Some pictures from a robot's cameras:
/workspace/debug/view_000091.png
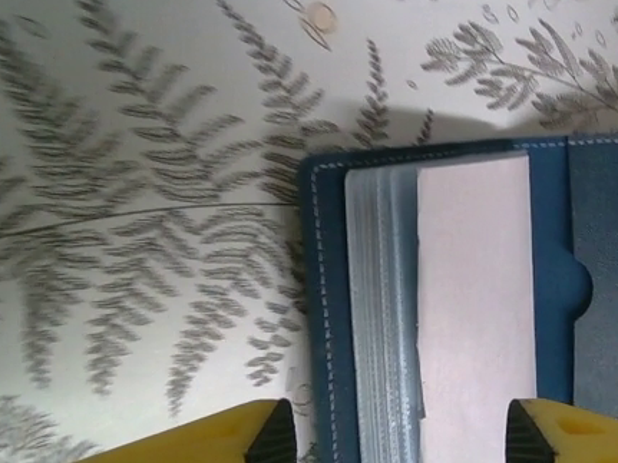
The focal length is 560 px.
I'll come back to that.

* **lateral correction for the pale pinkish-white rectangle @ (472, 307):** right
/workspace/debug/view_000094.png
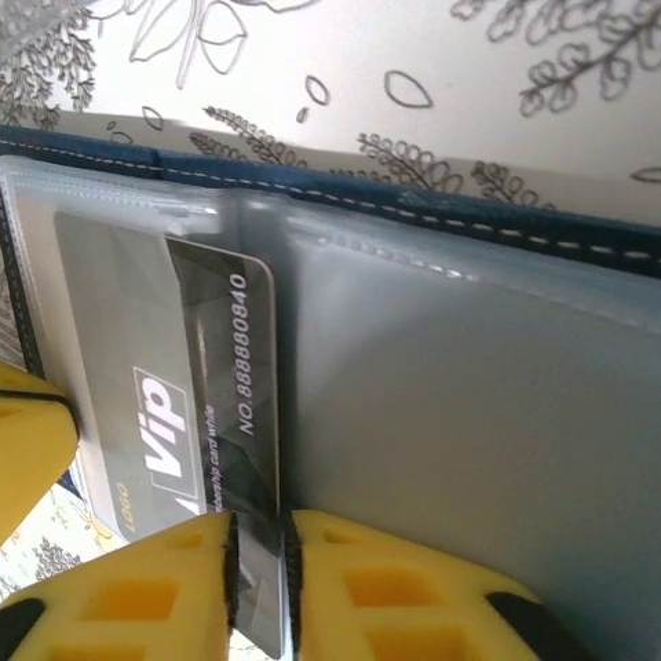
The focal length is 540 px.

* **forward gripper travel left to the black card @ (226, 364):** 0.006 m
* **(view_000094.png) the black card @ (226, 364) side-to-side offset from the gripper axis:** left 0.006 m
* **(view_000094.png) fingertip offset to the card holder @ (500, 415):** right 0.027 m; up 0.037 m; back 0.018 m
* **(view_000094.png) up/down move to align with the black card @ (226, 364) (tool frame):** up 0.031 m
